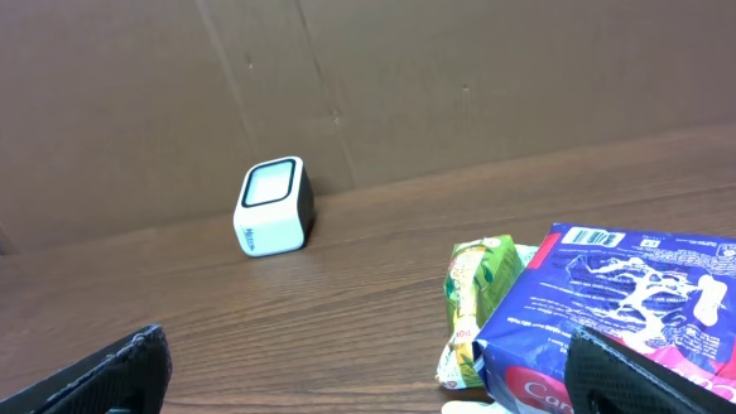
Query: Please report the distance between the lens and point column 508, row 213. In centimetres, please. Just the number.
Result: 47.9
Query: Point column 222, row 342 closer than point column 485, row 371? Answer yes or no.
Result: No
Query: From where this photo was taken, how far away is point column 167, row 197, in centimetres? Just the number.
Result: 73.9
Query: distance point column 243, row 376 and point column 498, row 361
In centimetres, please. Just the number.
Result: 23.9
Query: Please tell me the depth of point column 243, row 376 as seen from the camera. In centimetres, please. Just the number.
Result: 36.3
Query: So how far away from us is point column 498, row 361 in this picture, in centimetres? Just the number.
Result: 22.0
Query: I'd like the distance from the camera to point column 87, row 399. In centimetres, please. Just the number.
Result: 6.9
